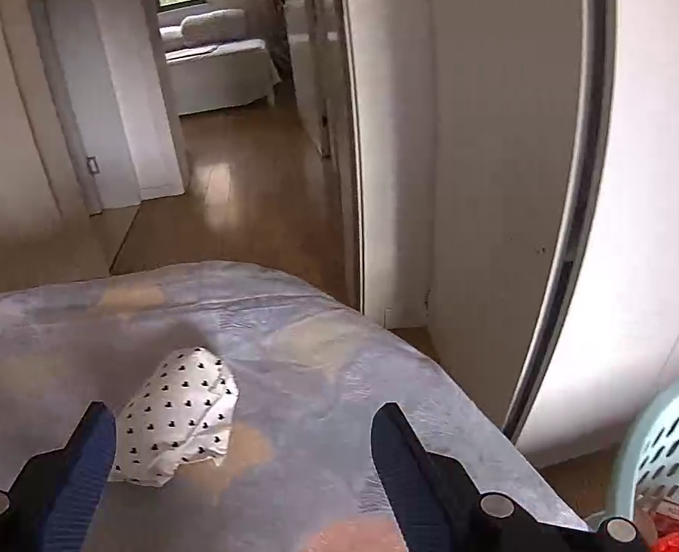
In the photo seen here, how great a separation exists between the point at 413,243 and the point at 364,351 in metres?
0.988

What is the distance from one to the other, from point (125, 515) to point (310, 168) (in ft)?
7.891

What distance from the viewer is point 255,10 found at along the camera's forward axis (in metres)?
4.283

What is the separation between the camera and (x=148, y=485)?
0.199 m

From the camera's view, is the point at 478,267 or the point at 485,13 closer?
the point at 485,13

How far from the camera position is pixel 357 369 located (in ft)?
0.845

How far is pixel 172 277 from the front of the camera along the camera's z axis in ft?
1.078

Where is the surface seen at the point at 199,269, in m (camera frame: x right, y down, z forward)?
(-0.103, -0.005, 0.333)

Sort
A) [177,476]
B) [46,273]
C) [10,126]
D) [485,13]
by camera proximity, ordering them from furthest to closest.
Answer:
[46,273] → [10,126] → [485,13] → [177,476]

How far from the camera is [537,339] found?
69.9cm

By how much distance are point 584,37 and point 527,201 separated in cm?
28.6

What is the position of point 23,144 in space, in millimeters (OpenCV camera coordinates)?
(-713, -322, 866)

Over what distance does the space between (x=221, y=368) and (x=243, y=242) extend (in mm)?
1688

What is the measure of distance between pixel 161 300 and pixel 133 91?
207.4cm

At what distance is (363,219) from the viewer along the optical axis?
3.829ft

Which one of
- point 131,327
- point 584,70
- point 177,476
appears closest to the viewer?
point 177,476

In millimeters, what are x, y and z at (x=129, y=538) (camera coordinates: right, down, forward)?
(-93, 124, 177)

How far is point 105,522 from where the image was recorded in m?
0.182

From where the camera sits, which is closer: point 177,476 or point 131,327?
point 177,476

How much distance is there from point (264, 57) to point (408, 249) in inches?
107.76

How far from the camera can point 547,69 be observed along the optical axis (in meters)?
0.537

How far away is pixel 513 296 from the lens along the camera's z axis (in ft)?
2.515

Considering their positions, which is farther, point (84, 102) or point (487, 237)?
point (84, 102)
